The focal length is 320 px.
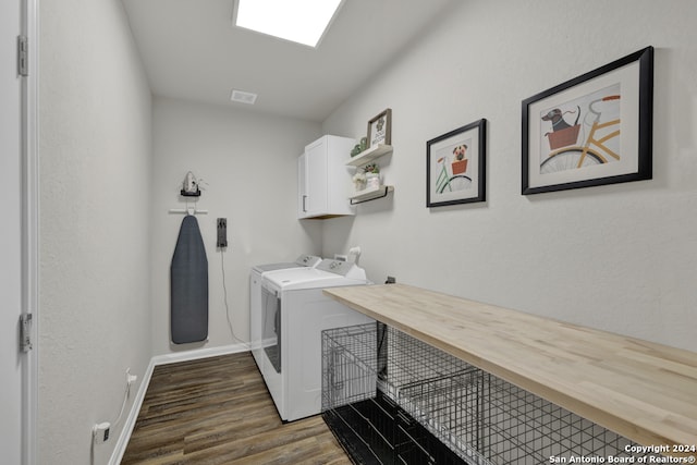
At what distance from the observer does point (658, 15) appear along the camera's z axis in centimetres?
104

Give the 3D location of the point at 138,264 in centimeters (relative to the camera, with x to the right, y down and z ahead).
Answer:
(-153, 23, 234)

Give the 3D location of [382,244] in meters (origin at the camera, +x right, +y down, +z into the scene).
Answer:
(0.27, 0.09, 2.52)

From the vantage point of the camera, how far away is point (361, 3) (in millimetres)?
1839

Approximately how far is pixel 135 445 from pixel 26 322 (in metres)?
1.48

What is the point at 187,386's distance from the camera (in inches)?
101

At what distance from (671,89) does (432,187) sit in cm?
112

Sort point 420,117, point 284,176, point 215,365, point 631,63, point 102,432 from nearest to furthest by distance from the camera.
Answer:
point 631,63 → point 102,432 → point 420,117 → point 215,365 → point 284,176

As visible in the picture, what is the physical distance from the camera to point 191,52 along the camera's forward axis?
233cm

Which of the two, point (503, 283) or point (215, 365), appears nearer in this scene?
point (503, 283)

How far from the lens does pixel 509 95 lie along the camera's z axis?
1.54 metres

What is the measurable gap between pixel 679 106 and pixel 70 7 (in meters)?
2.04

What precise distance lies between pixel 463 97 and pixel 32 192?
1.87 m

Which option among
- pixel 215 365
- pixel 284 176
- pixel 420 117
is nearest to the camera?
pixel 420 117

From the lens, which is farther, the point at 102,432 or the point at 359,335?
the point at 359,335

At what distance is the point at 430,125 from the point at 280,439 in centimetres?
212

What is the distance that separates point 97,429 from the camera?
4.38 ft

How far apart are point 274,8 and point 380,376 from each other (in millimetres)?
2417

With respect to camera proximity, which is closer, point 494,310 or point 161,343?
point 494,310

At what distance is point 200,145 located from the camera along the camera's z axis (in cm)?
319

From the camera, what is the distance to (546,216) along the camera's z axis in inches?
53.9

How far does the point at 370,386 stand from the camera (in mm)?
2281

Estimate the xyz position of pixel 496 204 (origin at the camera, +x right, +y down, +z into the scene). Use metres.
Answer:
(0.74, -0.14, 1.61)
